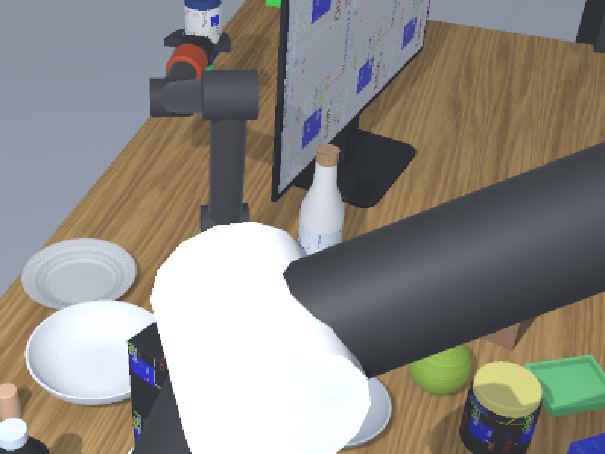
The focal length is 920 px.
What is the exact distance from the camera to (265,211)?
58.16 inches

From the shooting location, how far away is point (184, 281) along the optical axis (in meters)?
0.362

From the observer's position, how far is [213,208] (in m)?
1.133

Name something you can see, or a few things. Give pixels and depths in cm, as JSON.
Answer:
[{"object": "monitor", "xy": [354, 31], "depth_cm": 139.3}, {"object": "jar", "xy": [500, 412], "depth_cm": 104.3}]

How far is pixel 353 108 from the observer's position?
4.926 feet

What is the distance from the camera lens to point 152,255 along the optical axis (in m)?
1.368

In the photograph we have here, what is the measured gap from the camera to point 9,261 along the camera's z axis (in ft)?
8.917

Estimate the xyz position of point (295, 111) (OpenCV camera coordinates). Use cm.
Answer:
(-1.0, -16.1, 128.1)

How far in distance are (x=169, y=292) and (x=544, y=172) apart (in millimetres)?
154

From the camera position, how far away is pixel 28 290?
49.39 inches

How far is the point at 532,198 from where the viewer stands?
346 mm

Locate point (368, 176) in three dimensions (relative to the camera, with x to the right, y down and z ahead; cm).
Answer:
(11.1, -8.5, 156.0)
